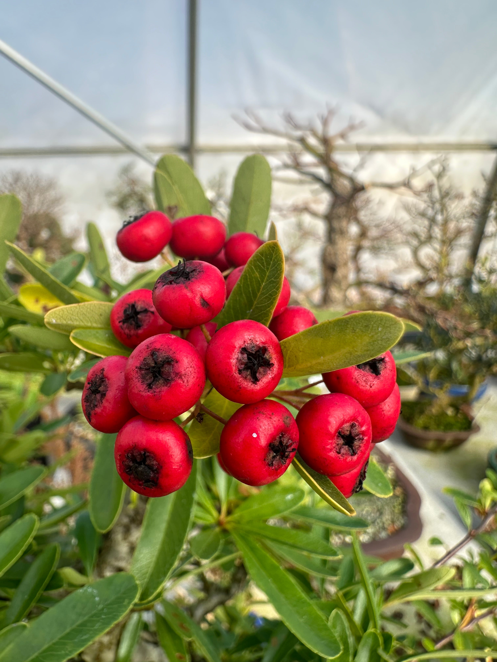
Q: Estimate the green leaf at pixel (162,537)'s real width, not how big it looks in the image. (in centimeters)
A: 0.6 centimeters, roughly.
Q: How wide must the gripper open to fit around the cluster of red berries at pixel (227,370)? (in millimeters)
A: It's about 28 millimeters across.
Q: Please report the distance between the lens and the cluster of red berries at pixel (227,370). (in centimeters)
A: 4.7 centimeters.
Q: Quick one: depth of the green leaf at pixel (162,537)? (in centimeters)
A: About 7.1 centimeters.
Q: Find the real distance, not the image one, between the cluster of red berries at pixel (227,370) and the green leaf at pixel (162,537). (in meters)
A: 0.035 meters or so.
